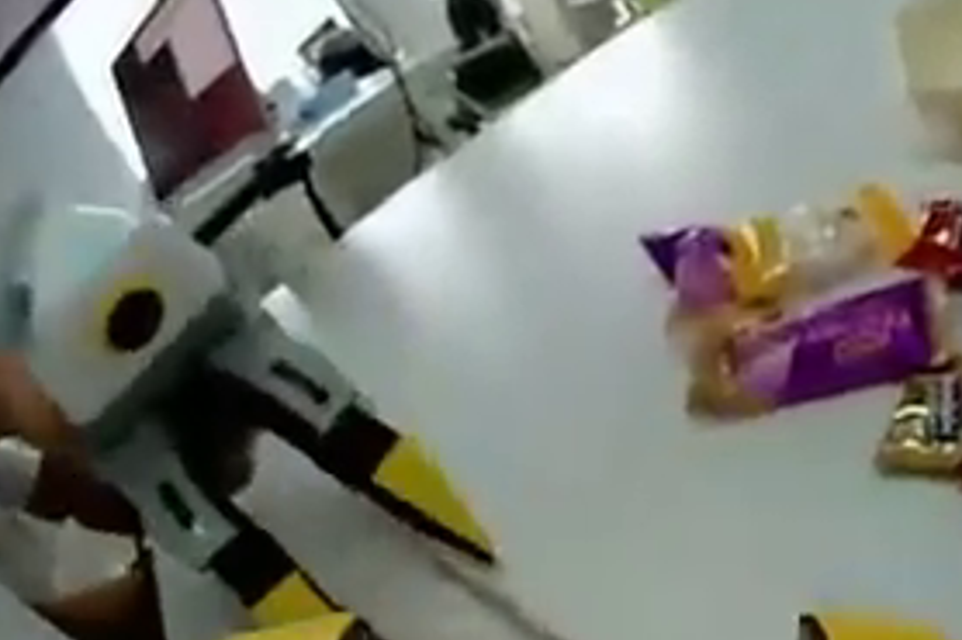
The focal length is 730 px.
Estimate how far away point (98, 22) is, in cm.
325.1
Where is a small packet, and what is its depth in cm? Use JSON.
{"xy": [922, 444], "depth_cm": 17.7}
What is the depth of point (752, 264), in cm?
27.0
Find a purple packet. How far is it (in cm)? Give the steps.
Position in the image: (859, 340)
Endpoints: (800, 315), (826, 397)
Apparent size = sqrt((826 - 800)^2 + (397 - 315)^2) = 86 px
Actual size ≈ 2.7 cm
Depth = focal length * actual size / apparent size = 730 * 2.7 / 86 = 22.9 cm
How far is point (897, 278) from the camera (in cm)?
24.9
